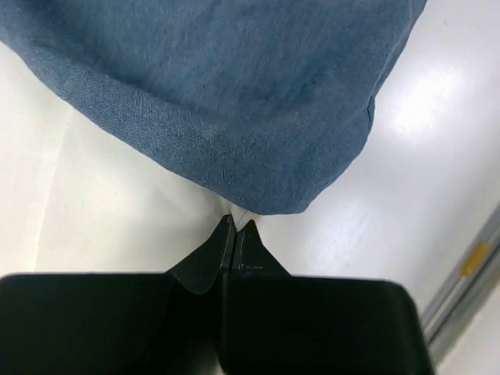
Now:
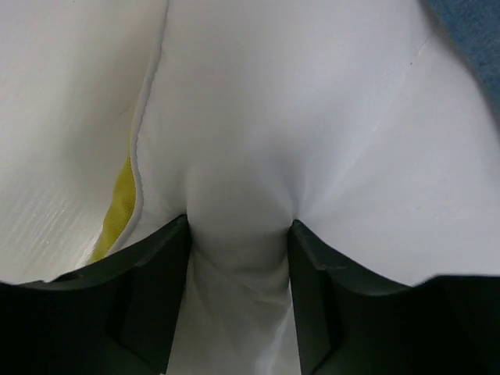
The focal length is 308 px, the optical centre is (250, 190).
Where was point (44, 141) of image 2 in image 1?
out of view
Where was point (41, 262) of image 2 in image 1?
out of view
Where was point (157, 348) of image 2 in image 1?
on the gripper
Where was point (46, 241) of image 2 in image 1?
out of view
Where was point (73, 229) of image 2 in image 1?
out of view
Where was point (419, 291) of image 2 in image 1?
on the gripper
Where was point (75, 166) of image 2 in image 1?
out of view
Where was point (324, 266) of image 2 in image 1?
on the gripper
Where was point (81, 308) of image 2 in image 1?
on the gripper
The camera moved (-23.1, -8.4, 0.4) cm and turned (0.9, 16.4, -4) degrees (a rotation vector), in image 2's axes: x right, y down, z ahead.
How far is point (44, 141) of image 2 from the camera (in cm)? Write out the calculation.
In image 1: out of view, so can't triangulate
Estimated depth ~ 16.4 cm
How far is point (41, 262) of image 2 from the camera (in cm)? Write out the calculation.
In image 1: out of view, so can't triangulate
Estimated depth ~ 17.3 cm
